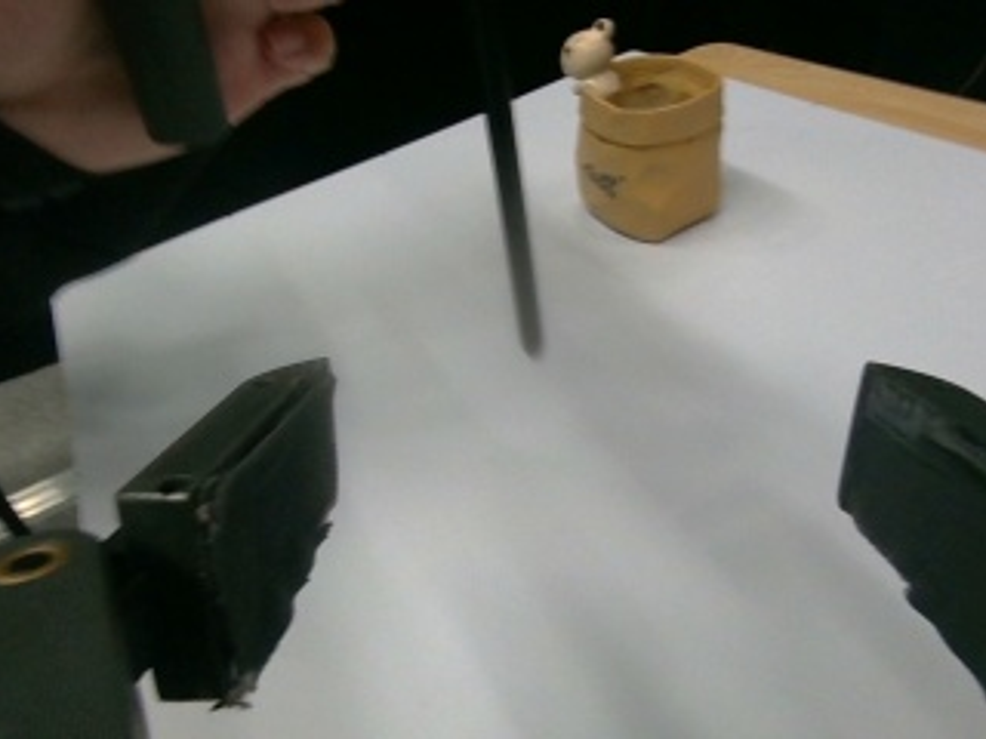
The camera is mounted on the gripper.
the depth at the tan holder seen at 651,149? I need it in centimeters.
33.2 cm
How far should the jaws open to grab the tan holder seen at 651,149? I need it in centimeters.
7.4 cm
